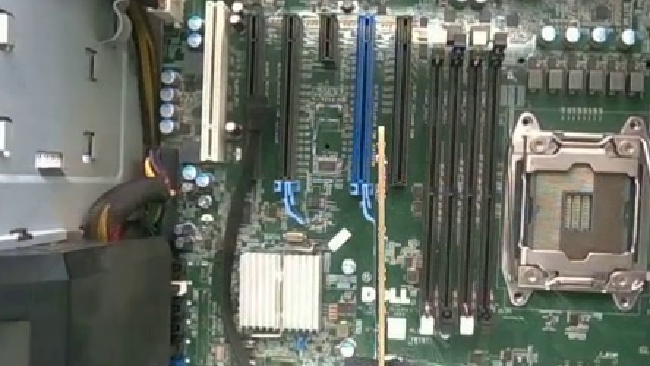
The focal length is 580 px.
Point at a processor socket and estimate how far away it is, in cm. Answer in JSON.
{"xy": [577, 199], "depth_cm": 30.5}
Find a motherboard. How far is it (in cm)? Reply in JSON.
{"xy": [532, 75], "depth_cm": 30.4}
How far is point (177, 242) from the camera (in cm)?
31.7
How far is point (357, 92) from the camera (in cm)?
30.9
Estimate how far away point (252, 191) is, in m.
0.323
